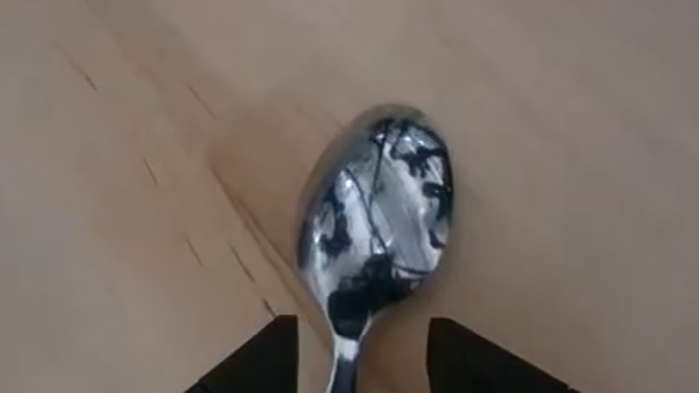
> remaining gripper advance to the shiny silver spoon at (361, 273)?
0.008 m.
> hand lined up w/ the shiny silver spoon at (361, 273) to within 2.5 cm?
Yes.
